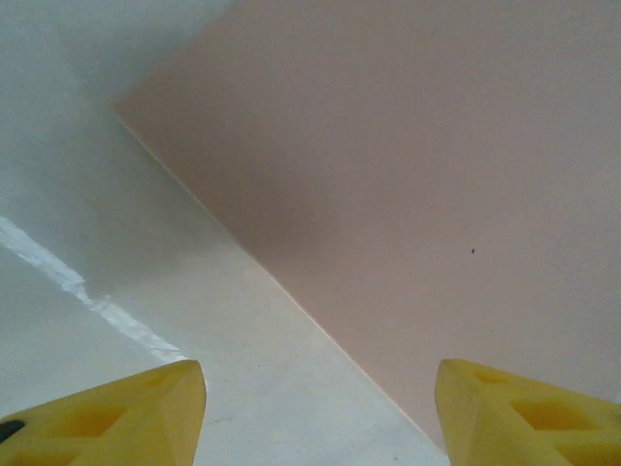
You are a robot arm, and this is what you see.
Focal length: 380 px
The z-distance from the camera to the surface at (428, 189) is 5.5 in.
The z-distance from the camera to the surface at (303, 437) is 6.6 in.
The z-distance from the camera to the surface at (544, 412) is 2.8 in.
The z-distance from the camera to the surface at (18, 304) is 4.2 in.
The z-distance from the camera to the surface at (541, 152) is 6.1 in.
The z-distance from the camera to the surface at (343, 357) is 6.3 in.
